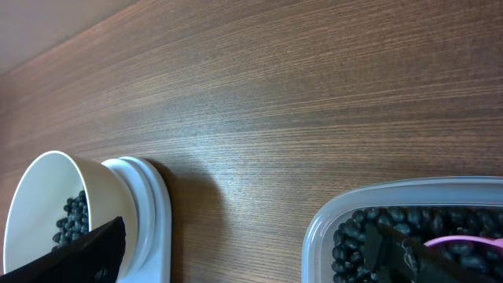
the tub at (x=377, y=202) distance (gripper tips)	8.4 centimetres
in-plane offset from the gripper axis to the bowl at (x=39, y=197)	left: 25.3 centimetres, down: 11.7 centimetres
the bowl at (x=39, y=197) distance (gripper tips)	32.9 centimetres
